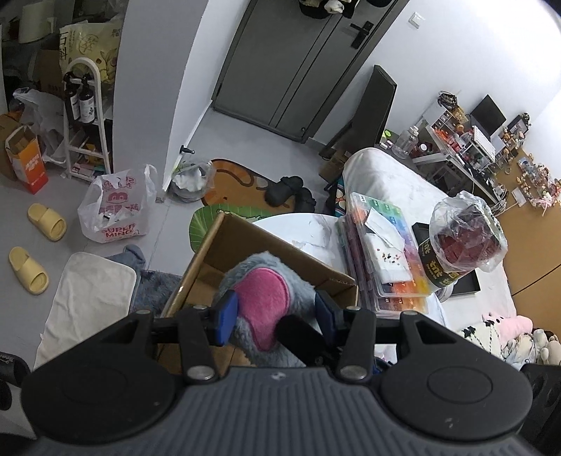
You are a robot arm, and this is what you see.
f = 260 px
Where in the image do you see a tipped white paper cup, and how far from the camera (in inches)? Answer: The camera can't see the tipped white paper cup from here.
How distant is the surface at column 479, row 143 from the surface at column 246, row 40? Answer: About 69.4 inches.
Is an open cardboard box visible? Answer: Yes.
Find a plastic-wrapped tub and give the pixel. Answer: column 462, row 239
